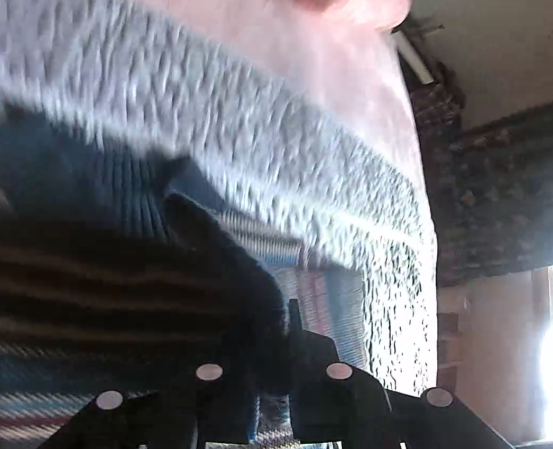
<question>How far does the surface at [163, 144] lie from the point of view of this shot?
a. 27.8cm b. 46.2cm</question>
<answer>a. 27.8cm</answer>
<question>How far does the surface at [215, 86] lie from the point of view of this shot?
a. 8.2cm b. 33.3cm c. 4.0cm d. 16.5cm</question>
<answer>b. 33.3cm</answer>
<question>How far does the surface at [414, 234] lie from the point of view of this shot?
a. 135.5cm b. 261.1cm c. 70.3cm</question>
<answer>c. 70.3cm</answer>
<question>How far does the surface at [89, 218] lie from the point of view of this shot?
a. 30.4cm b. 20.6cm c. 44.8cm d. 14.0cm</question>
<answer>b. 20.6cm</answer>
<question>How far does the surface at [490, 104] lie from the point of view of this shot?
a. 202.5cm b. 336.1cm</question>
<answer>a. 202.5cm</answer>
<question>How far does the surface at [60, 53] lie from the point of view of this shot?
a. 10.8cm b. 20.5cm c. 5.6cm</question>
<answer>b. 20.5cm</answer>
